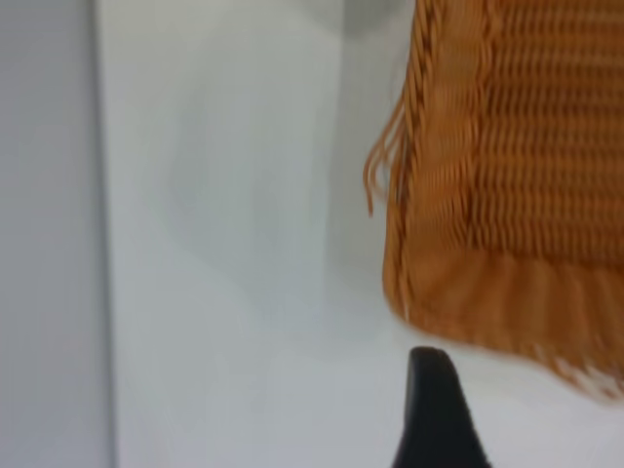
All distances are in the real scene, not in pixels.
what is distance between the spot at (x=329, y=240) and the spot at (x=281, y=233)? The distance is about 4.1 cm.
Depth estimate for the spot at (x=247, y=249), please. That's 47.9 cm.
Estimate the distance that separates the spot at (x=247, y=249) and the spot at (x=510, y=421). That's roughly 23.8 cm.
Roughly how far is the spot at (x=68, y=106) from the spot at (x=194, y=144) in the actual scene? Somewhere around 10.1 cm.
